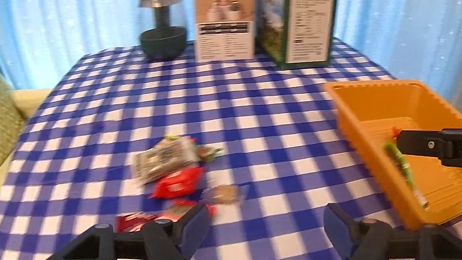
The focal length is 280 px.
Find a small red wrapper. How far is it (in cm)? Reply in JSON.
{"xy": [178, 184], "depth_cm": 30.0}
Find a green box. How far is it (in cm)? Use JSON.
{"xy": [296, 8], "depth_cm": 52.0}
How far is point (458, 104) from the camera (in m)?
1.093
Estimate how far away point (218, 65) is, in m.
0.607
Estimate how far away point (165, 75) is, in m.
0.563
